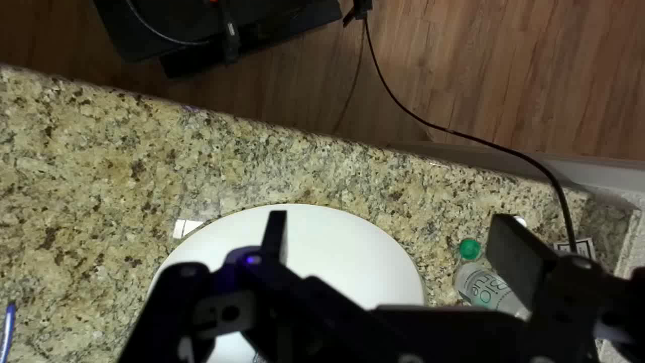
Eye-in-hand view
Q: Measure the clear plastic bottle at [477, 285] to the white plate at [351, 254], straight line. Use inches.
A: 7.5 inches
